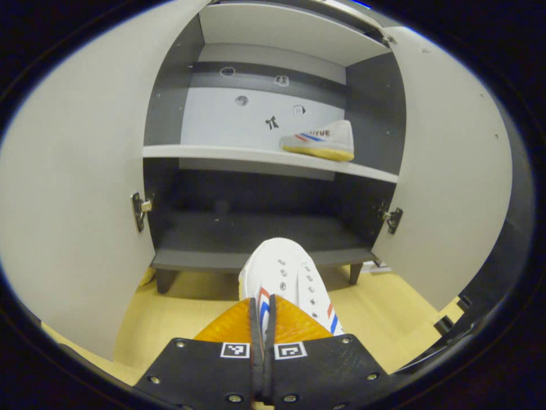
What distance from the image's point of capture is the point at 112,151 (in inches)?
5.13

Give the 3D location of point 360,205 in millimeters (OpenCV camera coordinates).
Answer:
(234, 0, 447)

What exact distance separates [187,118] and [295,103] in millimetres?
313

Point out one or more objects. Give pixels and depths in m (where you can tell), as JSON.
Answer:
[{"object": "white sneaker", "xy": [284, 275]}, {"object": "shoe cabinet", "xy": [272, 171], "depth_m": 0.551}, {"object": "dark bottom shelf", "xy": [249, 239], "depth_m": 0.367}, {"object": "wooden floor", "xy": [181, 307], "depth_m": 0.275}]

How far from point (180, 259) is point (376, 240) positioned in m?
0.405

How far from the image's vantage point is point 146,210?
0.223 metres

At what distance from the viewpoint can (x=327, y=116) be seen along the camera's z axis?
51.0cm

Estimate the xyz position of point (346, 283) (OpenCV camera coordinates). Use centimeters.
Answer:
(19.5, 23.0, 40.5)

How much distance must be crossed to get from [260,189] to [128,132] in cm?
42.3

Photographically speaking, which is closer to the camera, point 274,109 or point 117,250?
point 117,250

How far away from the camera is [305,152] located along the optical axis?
0.319 m

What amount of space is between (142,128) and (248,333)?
0.290 meters

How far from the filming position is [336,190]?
1.859 ft

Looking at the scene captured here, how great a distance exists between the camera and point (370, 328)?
0.256 m

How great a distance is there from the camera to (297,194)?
1.927 ft

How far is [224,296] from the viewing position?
332mm

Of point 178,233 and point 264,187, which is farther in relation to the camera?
point 264,187
